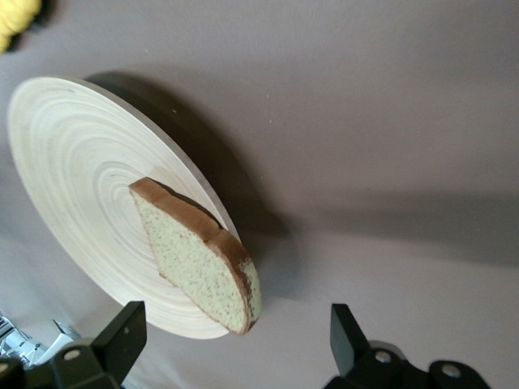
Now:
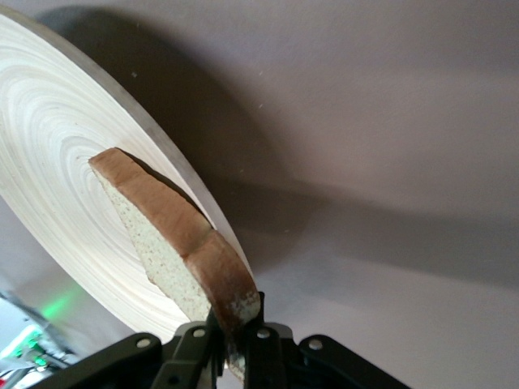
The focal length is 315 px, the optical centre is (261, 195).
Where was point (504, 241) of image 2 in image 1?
[483, 207]
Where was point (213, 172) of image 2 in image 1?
[238, 181]
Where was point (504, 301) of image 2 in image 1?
[500, 266]
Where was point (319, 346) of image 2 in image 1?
on the gripper
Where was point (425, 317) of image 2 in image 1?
[436, 294]
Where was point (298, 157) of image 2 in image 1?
[303, 158]
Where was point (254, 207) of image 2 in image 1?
[274, 207]
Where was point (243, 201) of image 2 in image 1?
[265, 203]
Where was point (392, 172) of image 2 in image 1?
[377, 159]
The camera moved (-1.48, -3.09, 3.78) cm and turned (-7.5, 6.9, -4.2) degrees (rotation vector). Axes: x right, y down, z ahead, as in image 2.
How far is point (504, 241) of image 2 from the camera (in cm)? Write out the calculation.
Same point in image 1: (483, 207)
Lens distortion: small
With the camera's turn undone = (483, 207) rotated by (7.5, -6.9, 4.2) degrees = (431, 180)
Shift in x = 431 - 504 = -73 px
Pixels from centre = 431 - 261 = 170 px
Depth = (focal length * move right - pixels from centre * move ahead) / shift = (315 * (-1.48) - 170 * 3.78) / (-73) = (-466.2 - 642.6) / (-73) = -1108.8 / (-73) = 15.2 cm
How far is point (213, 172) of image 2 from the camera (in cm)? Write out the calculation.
Same point in image 1: (238, 181)
Lens distortion: small
With the camera's turn undone = (238, 181) rotated by (7.5, -6.9, 4.2) degrees = (201, 135)
Shift in y = 135 - 172 = -37 px
Pixels from centre = 135 - 195 = -60 px
Depth = (focal length * move down - pixels from centre * move ahead) / shift = (315 * (-3.09) - (-60) * 3.78) / (-37) = (-973.35 - (-226.8)) / (-37) = -746.55 / (-37) = 20.2 cm
